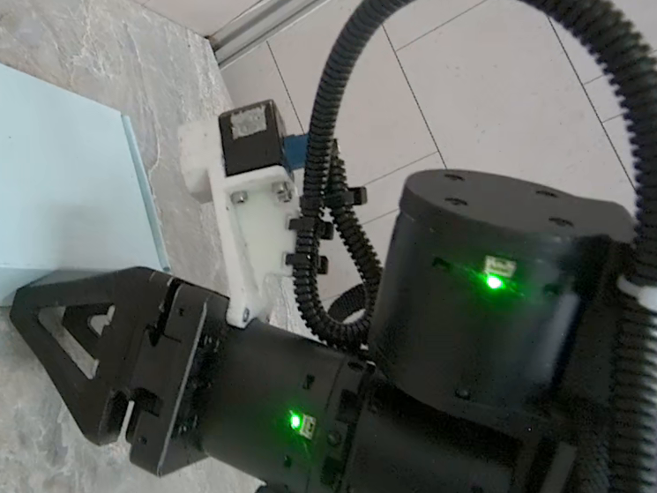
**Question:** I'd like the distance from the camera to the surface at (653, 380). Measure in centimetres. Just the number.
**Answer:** 19.4

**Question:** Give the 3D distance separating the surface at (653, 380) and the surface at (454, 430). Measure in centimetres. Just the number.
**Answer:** 5.8

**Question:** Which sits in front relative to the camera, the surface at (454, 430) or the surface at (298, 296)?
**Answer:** surface at (454, 430)

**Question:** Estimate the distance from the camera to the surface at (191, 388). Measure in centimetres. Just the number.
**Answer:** 22.1

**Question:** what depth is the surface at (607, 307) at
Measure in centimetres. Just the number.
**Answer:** 19.6

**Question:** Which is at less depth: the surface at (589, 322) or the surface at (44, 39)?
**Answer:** surface at (589, 322)

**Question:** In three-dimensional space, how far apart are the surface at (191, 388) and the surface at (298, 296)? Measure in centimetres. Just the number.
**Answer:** 6.3

